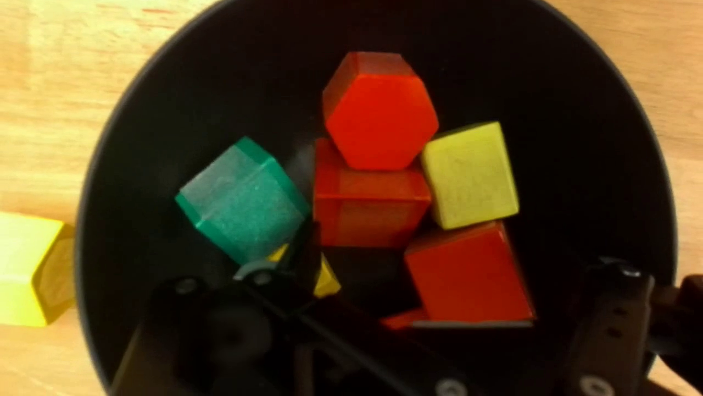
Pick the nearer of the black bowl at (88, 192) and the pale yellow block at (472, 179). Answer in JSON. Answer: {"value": "black bowl"}
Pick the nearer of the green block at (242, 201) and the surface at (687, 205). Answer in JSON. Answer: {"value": "green block at (242, 201)"}
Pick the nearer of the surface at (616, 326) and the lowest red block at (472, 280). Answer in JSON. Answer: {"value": "surface at (616, 326)"}
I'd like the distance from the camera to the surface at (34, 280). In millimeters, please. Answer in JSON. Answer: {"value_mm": 137}
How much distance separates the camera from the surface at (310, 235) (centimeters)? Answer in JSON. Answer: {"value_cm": 13.9}
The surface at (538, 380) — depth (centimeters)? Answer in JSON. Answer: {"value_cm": 8.0}
